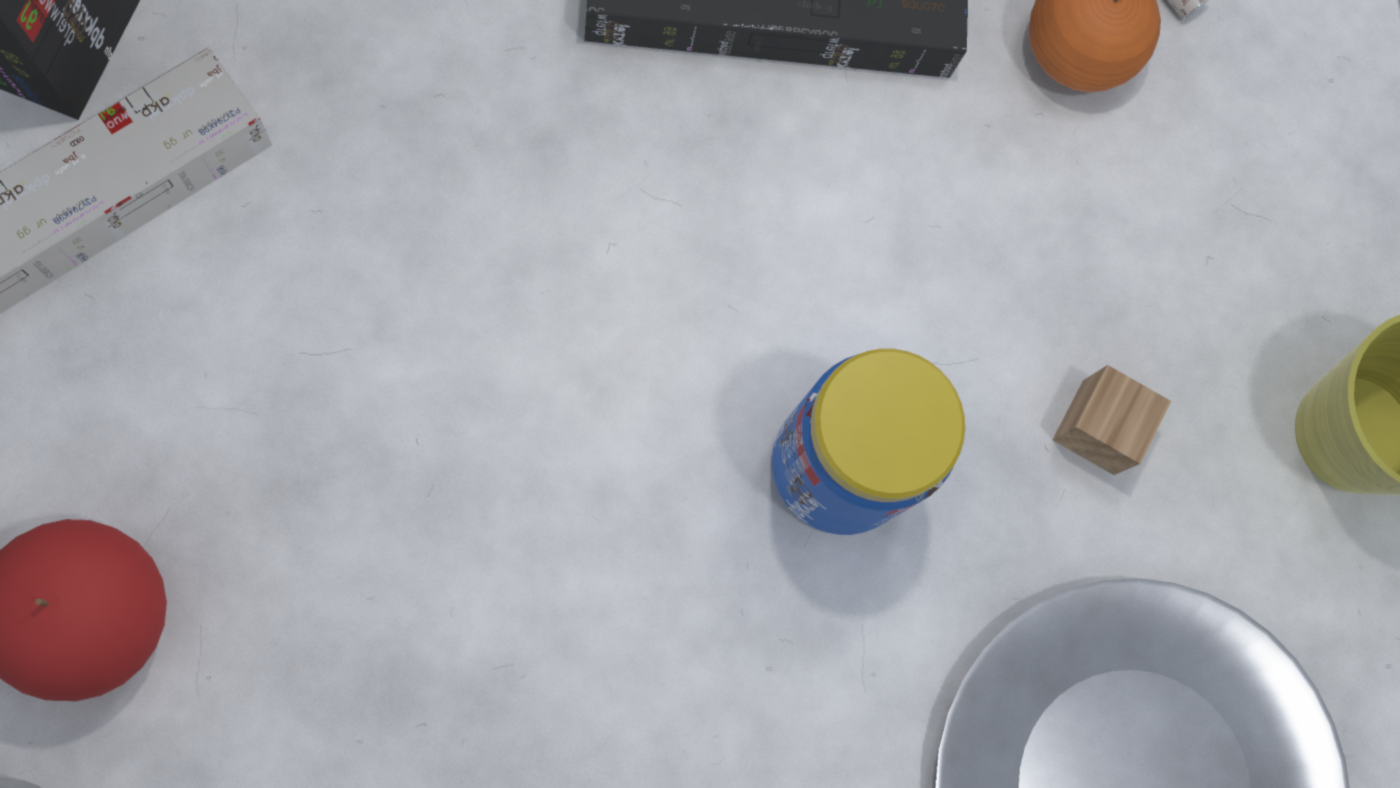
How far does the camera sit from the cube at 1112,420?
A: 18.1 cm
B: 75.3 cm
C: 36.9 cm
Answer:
B
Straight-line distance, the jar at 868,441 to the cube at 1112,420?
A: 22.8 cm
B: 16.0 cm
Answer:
B
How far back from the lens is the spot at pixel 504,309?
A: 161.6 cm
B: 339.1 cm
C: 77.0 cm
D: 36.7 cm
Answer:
C
